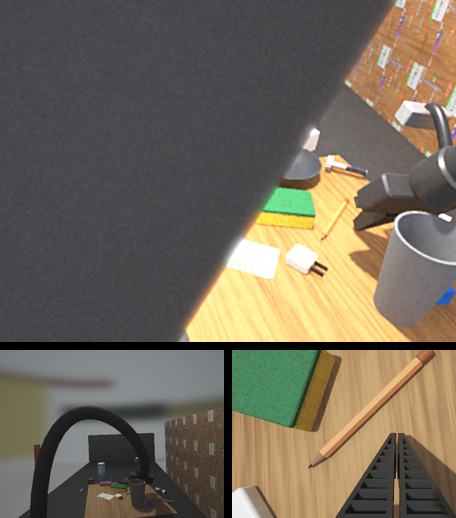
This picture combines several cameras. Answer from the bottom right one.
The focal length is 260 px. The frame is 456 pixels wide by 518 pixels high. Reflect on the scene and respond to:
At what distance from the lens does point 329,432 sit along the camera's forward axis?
0.194m

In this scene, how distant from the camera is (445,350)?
0.170 m

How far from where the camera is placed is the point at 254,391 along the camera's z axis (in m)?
0.184

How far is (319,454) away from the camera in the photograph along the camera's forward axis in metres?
0.187

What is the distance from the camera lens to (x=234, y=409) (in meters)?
0.187

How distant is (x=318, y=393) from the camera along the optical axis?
0.189 meters

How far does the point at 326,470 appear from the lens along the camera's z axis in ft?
0.631
